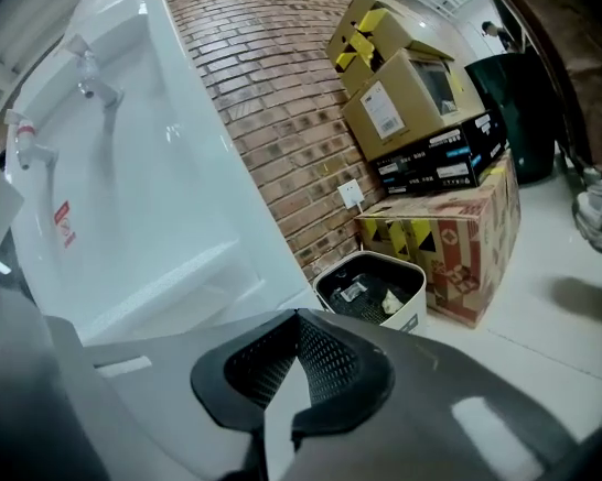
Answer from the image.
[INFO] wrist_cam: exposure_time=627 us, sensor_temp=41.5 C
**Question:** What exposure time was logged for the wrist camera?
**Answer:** 627 us

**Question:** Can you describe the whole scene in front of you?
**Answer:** You are looking at a tilted indoor scene with a white sink and two taps on the left and a brick-patterned wall in the middle. Cardboard boxes are stacked against the wall beside an open, pale bin with some rubbish in it, and a dark green container stands further back. Your grey and black gripper fills the bottom of the view, and part of a person can be seen in the far background.

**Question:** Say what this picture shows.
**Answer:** A tilted wide-angle view past a gripper shows a white sink with two taps, a brick-patterned wall, a small bin and a stack of boxes.

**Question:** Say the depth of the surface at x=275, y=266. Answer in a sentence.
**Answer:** It's roughly 4.6 inches from the lens.

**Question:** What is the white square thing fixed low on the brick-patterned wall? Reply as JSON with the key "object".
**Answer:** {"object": "wall socket"}

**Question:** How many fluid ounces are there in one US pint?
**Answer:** There are 16 US fluid ounces in one US pint.

